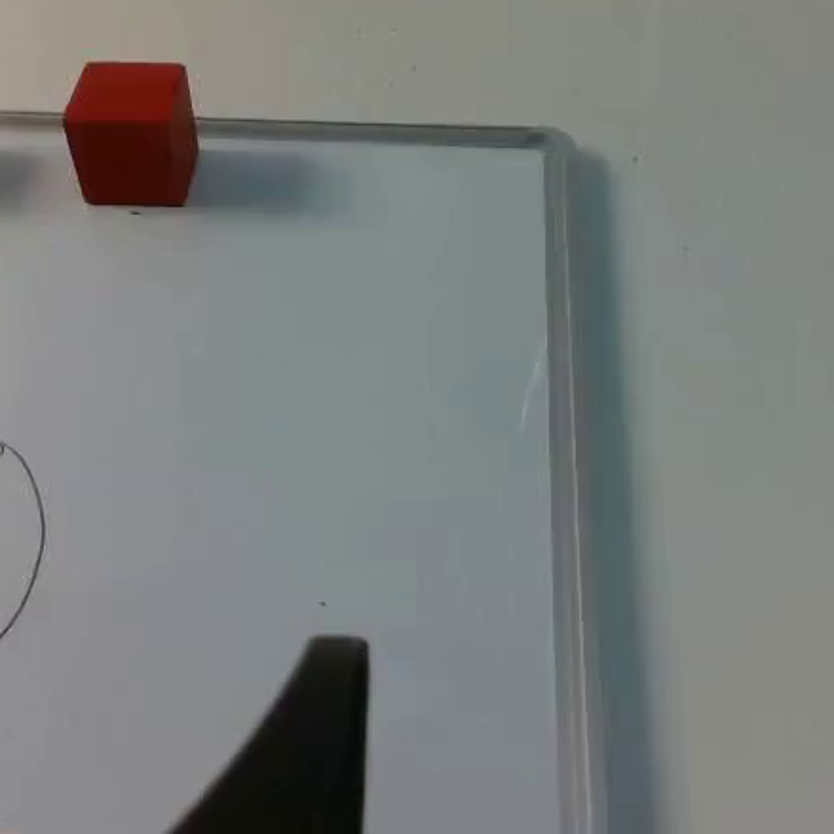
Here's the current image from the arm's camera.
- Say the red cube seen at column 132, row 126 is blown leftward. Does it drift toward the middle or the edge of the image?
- The edge
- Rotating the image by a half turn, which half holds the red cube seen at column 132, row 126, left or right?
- Right
